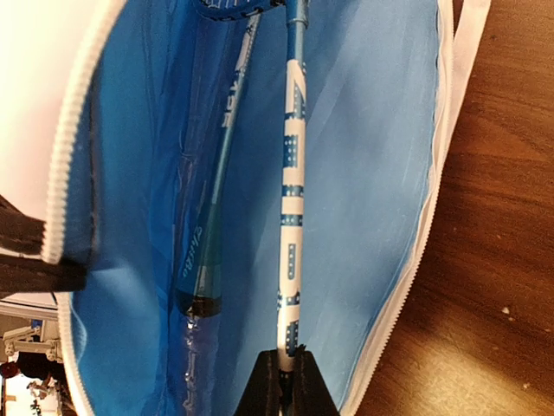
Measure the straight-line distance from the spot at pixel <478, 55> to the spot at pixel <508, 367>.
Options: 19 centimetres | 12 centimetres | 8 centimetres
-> 19 centimetres
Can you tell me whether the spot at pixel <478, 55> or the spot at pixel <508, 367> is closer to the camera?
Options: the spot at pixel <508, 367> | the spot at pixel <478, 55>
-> the spot at pixel <508, 367>
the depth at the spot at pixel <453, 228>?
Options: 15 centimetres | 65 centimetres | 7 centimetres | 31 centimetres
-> 15 centimetres
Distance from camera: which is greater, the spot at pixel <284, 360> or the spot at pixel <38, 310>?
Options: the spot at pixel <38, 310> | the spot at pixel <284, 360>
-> the spot at pixel <38, 310>
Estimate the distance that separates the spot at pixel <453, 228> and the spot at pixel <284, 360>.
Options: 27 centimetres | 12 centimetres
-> 12 centimetres
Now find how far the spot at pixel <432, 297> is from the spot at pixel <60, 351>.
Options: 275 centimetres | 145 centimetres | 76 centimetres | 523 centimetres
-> 145 centimetres
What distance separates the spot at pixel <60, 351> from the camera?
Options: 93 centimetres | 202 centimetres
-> 93 centimetres
